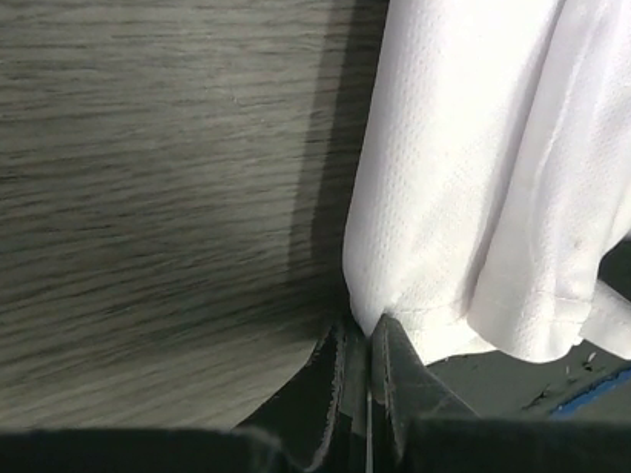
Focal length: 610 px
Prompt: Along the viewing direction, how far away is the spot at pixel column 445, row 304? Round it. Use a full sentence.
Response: The camera sees the spot at pixel column 445, row 304 at a depth of 6 in.

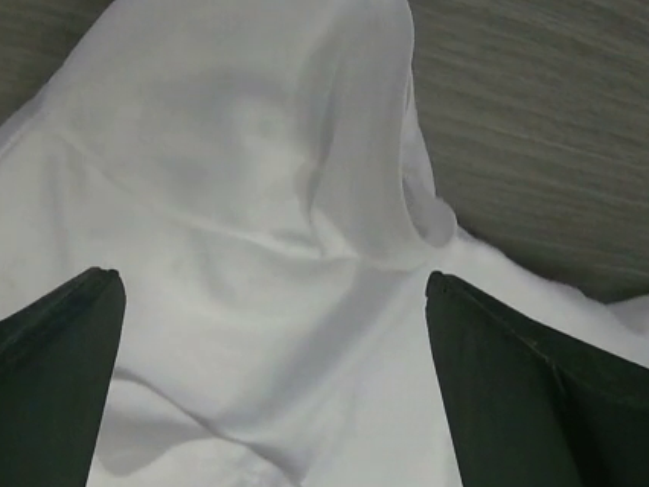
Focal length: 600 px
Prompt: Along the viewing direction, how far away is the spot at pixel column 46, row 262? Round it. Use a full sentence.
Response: The camera sees the spot at pixel column 46, row 262 at a depth of 9 in.

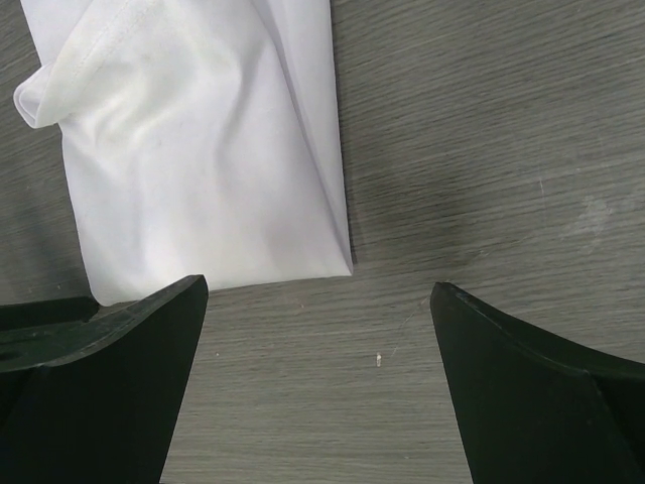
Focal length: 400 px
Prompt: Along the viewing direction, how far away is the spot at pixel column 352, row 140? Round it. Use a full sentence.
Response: The camera sees the spot at pixel column 352, row 140 at a depth of 8 in.

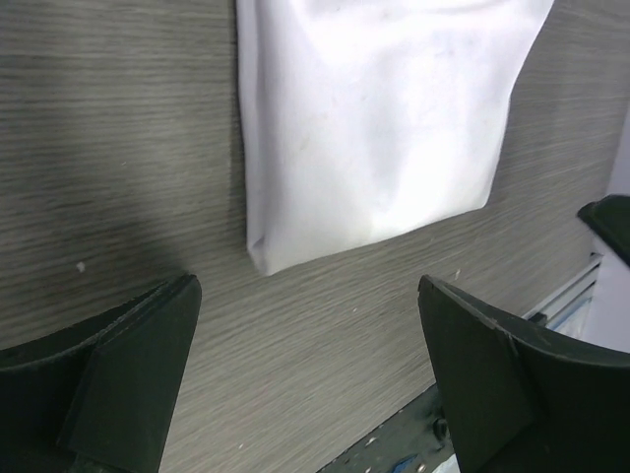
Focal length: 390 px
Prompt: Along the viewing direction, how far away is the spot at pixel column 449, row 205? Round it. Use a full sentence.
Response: The camera sees the spot at pixel column 449, row 205 at a depth of 8 in.

